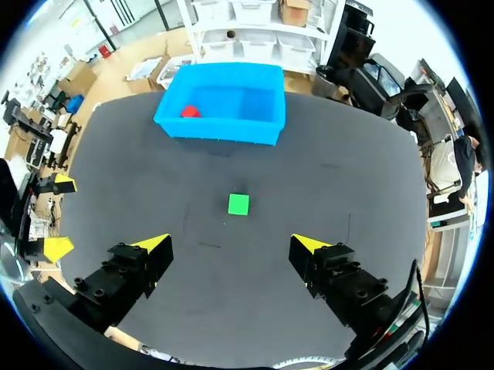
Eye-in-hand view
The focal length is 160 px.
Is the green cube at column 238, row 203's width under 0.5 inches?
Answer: no
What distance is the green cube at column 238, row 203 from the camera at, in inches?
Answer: Looks like 9.4 inches.
